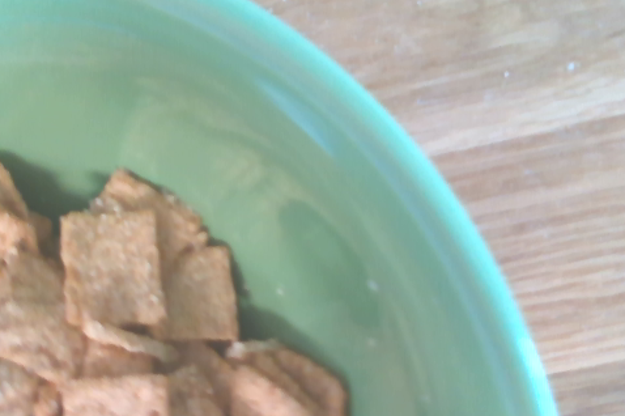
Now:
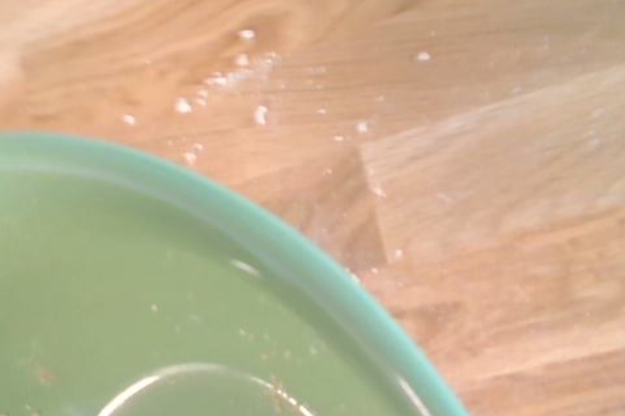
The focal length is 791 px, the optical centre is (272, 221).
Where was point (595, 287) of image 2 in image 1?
[522, 30]
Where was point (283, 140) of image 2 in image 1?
out of view
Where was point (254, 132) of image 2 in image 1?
out of view
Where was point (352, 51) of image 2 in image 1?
out of view
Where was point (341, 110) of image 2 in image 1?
out of view
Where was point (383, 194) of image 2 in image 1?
out of view
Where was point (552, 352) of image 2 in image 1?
[447, 135]
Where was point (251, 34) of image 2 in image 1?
out of view
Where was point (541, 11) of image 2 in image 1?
out of view
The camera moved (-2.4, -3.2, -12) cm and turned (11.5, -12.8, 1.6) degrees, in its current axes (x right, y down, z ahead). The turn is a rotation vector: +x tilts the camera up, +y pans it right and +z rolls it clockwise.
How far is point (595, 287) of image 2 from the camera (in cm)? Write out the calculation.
Match in image 1: (522, 30)
Lens distortion: small
Without the rotation = (522, 30) rotated by (-11.5, 12.8, -1.6) degrees = (720, 172)
Shift in x = 720 - 595 = 125 px
Pixels from centre = 720 - 272 = 448 px
Depth = (focal length * move right - pixels from centre * move ahead) / shift = (791 * (-2.4) - 448 * (-12)) / 125 = (-1898.4 - (-5376)) / 125 = 3477.6 / 125 = 27.8 cm
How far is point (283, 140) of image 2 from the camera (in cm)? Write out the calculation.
Match in image 1: out of view, so can't triangulate
Depth by eye ≈ 32.7 cm
